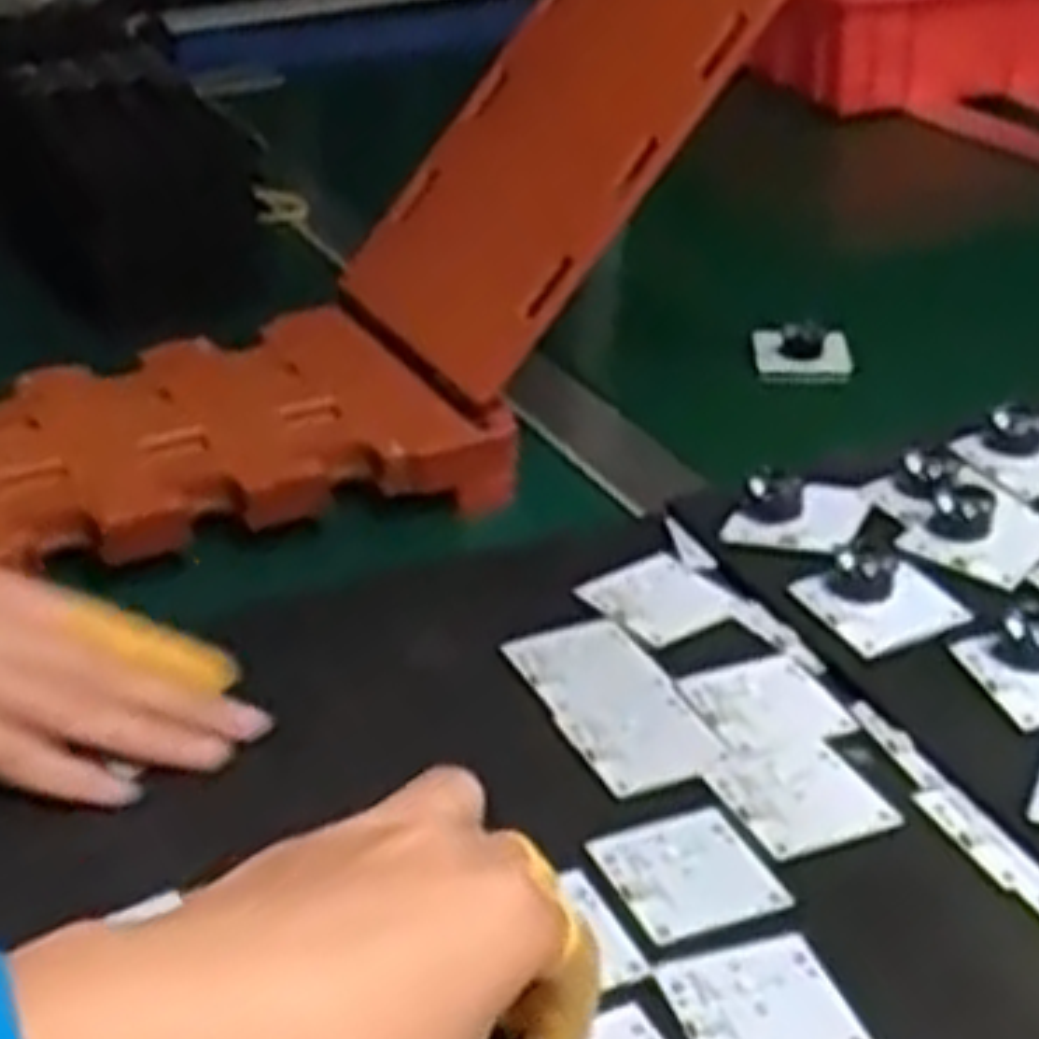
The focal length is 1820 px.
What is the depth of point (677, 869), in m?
0.538
